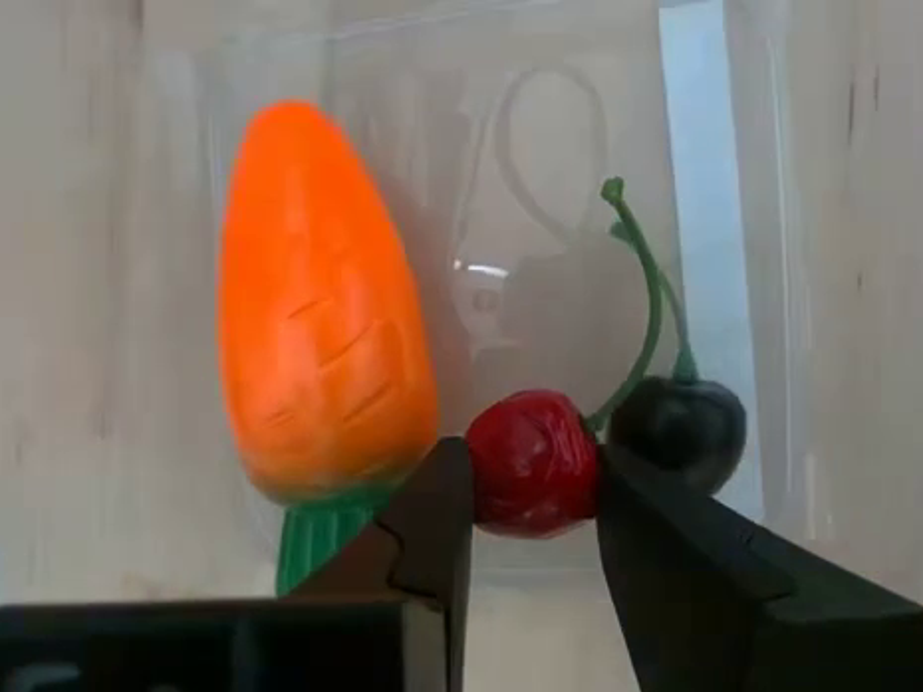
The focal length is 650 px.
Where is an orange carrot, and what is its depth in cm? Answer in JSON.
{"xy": [330, 387], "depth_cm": 10.1}
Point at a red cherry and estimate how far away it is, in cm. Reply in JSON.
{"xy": [532, 445], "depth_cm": 10.1}
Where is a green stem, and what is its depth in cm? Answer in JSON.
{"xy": [612, 191], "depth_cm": 12.9}
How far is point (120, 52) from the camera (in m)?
0.147
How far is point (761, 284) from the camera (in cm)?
12.6
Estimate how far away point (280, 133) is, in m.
0.108
